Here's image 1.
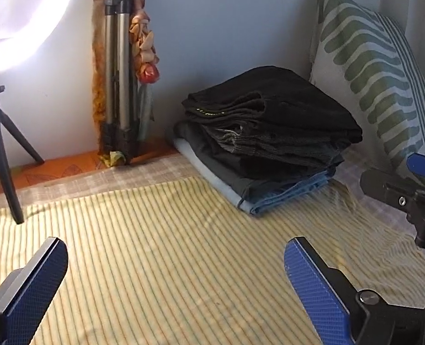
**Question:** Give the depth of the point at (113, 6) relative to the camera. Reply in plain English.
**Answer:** The camera is 360 mm from the point at (113, 6).

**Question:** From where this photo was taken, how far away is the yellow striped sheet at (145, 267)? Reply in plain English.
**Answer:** Close to 302 mm.

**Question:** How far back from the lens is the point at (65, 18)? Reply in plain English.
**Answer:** 353 mm or so.

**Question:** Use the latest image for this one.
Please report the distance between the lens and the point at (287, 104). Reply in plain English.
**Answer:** That's 355 mm.

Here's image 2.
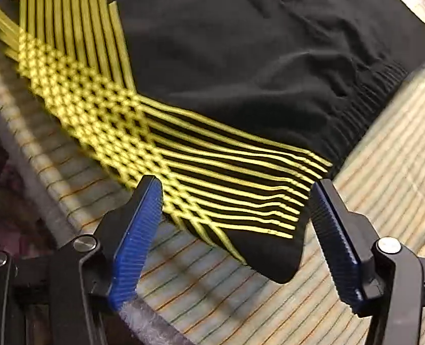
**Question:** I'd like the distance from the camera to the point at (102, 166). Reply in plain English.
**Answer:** 152 mm or so.

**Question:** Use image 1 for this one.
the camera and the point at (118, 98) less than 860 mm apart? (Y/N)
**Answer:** Y

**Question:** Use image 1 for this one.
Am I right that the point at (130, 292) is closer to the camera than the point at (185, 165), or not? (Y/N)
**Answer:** Y

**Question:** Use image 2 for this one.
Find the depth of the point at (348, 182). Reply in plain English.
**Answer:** Roughly 207 mm.

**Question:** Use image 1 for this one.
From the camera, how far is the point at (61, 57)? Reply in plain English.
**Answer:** Roughly 384 mm from the viewpoint.

